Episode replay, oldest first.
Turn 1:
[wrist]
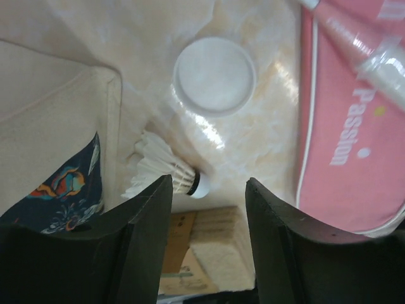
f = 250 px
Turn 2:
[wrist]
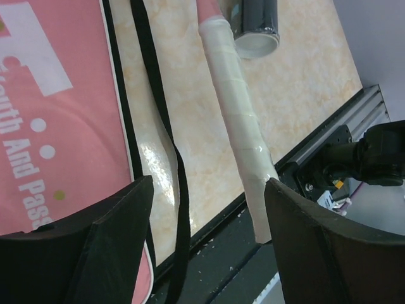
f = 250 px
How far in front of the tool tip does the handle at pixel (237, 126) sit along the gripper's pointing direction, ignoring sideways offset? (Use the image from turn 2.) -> It's 3.7 centimetres.
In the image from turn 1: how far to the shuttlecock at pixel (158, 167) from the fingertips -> 7.8 centimetres from the fingertips.
